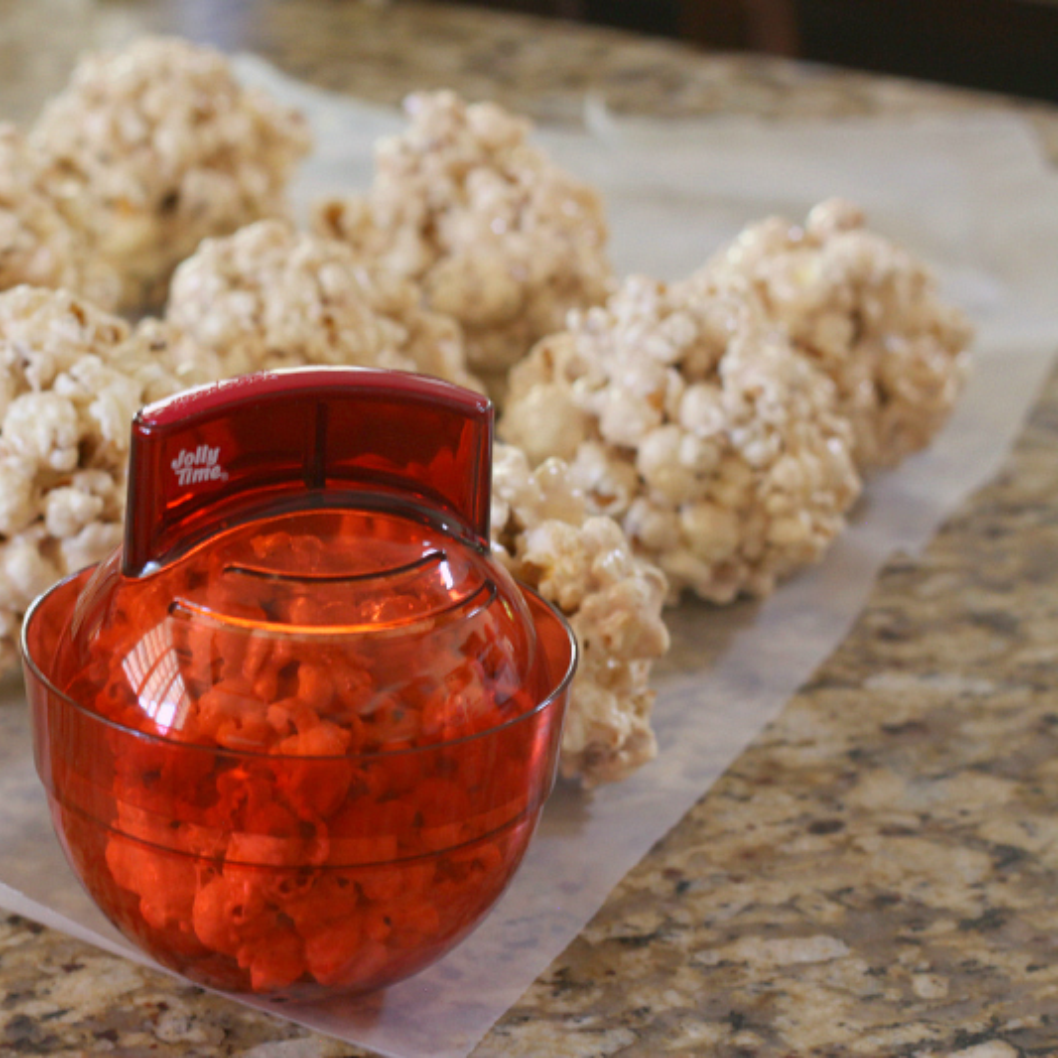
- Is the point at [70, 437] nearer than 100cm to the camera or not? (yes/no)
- yes
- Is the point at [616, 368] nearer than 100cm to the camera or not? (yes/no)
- yes
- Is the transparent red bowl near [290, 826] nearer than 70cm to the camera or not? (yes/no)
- yes
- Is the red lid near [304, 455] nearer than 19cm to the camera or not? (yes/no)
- no
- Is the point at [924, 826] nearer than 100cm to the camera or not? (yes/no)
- yes
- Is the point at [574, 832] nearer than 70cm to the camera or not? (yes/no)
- yes
